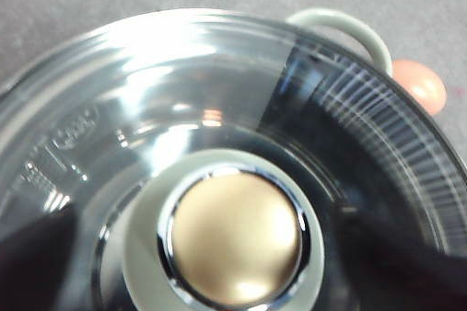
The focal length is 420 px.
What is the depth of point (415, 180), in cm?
21.0
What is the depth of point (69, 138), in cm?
21.3
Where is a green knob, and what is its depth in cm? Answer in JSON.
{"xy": [144, 260], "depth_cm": 14.2}
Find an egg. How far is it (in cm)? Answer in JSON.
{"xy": [420, 83], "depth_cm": 33.0}
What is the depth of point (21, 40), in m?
0.358
